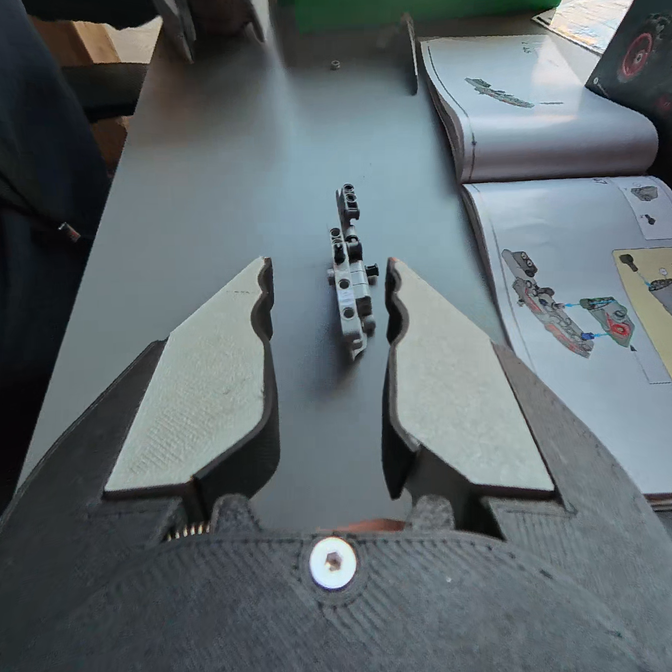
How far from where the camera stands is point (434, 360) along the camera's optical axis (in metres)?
0.090

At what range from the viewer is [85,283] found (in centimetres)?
21.9

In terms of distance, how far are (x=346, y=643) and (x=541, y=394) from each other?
0.059 metres

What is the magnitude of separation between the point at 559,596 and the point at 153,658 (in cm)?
4.8

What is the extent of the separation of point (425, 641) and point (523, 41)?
1.471 feet

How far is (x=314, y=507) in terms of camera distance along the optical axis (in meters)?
0.173

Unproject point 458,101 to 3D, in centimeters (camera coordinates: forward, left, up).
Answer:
(26.3, -8.8, 17.2)

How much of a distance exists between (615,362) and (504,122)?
0.539 ft

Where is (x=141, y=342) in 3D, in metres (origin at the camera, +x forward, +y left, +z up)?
(0.204, 0.104, -0.002)

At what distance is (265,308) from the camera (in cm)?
11.1

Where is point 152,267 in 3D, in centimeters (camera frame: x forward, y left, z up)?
(22.4, 10.9, 4.3)

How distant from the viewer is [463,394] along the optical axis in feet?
0.268

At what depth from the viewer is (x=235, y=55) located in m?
0.323

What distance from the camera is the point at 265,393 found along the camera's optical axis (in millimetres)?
80

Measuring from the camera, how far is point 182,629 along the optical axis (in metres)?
0.048

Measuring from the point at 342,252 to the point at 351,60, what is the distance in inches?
9.60

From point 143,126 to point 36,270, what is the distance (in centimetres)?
13.1

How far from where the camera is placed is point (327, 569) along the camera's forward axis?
56 millimetres
